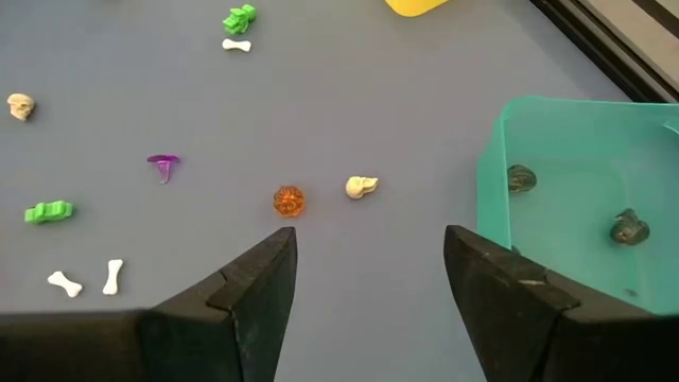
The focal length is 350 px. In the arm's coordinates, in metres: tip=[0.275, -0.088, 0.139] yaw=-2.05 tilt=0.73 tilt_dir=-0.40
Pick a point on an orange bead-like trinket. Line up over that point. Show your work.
Orange bead-like trinket: at (289, 196)
Going straight down, the gripper lands at: (367, 288)
Gap right in the image ≈ -0.057 m
Gap up in the image ≈ 0.066 m
Image right, in the arm's axes = (cos(yaw), sin(yaw)) = (cos(-2.05), sin(-2.05)) = (-0.461, -0.887)
Image up, in the arm's axes = (-sin(yaw), cos(yaw)) = (0.887, -0.461)
Move = gap right × image right + gap up × image up = -0.057 × (-0.461, -0.887) + 0.066 × (0.887, -0.461) = (0.085, 0.020) m
New position = tip + move = (0.275, -0.088) + (0.085, 0.020) = (0.360, -0.068) m
Distance to move = √(0.085² + 0.020²) = 0.087 m
Lined up before the move (within 0.02 m)? 0.087 ≥ 0.02, so no
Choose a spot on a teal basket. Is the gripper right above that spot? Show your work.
Teal basket: at (597, 148)
Going straight down, the gripper lands at: (367, 288)
Gap right in the image ≈ 0.171 m
Gap up in the image ≈ 0.097 m
Image right, in the arm's axes = (cos(yaw), sin(yaw)) = (cos(-2.05), sin(-2.05)) = (-0.461, -0.887)
Image up, in the arm's axes = (-sin(yaw), cos(yaw)) = (0.887, -0.461)
Move = gap right × image right + gap up × image up = 0.171 × (-0.461, -0.887) + 0.097 × (0.887, -0.461) = (0.007, -0.196) m
New position = tip + move = (0.275, -0.088) + (0.007, -0.196) = (0.282, -0.284) m
Distance to move = √(0.007² + (-0.196)²) = 0.196 m
Lined up (within 0.02 m)? 0.196 ≥ 0.02, so no
